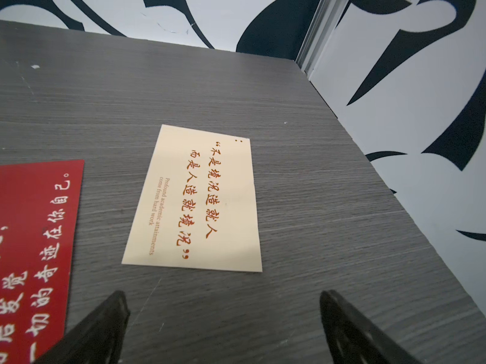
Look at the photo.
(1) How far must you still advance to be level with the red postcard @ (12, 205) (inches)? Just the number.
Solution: 2.3
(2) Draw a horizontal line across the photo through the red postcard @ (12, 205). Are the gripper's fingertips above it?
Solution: no
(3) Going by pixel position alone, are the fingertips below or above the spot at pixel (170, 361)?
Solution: above
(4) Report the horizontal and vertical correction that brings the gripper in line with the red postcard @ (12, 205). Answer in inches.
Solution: left: 6.1 / up: 0.4
